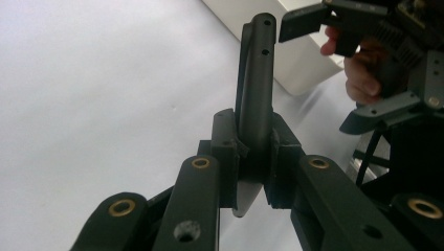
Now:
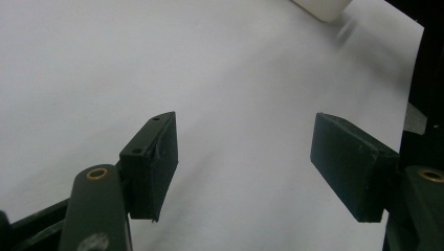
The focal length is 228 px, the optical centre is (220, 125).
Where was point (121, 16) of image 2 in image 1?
[105, 101]
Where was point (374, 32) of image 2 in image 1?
[334, 103]
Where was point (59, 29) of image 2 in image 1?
[47, 122]
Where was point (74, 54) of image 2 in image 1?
[60, 150]
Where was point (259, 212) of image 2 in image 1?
out of view
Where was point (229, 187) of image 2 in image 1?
out of view
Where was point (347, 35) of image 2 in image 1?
[308, 107]
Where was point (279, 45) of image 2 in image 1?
hidden
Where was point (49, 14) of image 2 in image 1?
[39, 104]
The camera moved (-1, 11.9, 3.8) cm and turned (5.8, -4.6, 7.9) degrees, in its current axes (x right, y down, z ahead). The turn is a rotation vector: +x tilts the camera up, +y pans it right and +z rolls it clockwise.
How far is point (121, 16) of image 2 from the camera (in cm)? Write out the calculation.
In image 1: (105, 101)
Lens distortion: small
Without the rotation = (105, 101) rotated by (-5.8, 4.6, -7.9) degrees = (127, 139)
Parallax in y = 139 − 16 = 123 px
Pixels from centre = 139 − 125 = 14 px
Depth = (focal length × move down − pixels from centre × move ahead) ÷ parallax = (228 × 11.9 − 14 × 3.8) ÷ 123 = (2713.2 − 53.2) ÷ 123 = 2660 ÷ 123 = 21.6 cm
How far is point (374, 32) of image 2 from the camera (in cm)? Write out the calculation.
In image 1: (334, 103)
Lens distortion: small
Without the rotation = (334, 103) rotated by (-5.8, 4.6, -7.9) degrees = (354, 108)
Parallax in y = 108 − 32 = 76 px
Pixels from centre = 108 − 125 = -17 px
Depth = (focal length × move down − pixels from centre × move ahead) ÷ parallax = (228 × 11.9 − (-17) × 3.8) ÷ 76 = (2713.2 − (-64.6)) ÷ 76 = 2777.8 ÷ 76 = 36.6 cm
